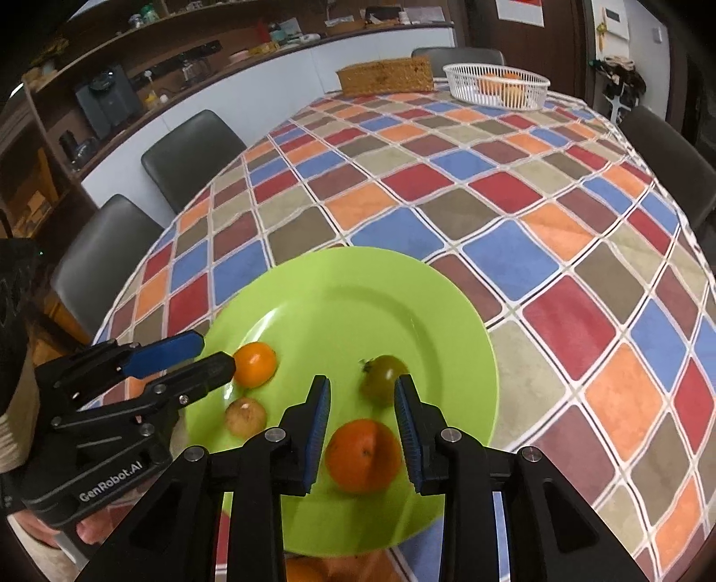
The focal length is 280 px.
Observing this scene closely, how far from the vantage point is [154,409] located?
0.09m

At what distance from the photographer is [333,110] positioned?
0.56m

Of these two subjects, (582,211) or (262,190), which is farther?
(262,190)

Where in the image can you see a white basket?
[497,85]

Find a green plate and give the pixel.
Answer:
[340, 278]

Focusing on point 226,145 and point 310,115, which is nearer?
point 310,115

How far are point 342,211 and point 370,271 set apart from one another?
11.6 cm

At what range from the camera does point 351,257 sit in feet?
0.72

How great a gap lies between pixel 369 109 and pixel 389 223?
0.44 metres

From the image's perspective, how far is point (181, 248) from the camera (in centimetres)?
34.8

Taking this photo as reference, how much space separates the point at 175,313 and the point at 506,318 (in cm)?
33.4

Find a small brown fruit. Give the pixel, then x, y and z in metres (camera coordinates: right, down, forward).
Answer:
(245, 417), at (-0.074, 0.068, 0.154)

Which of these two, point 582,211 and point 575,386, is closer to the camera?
point 575,386

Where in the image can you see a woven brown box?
(385, 75)

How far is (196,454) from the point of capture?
6.2 cm

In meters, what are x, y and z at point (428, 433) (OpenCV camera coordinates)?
(0.021, 0.039, 0.079)

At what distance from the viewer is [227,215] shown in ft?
1.18

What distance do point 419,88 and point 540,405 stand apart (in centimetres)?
75.3

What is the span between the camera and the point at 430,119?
0.41 meters

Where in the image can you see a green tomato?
[384, 377]

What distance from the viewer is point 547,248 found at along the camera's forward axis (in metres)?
0.20

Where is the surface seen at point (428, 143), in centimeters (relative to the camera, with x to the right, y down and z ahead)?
(9.9, -24.5, 35.0)
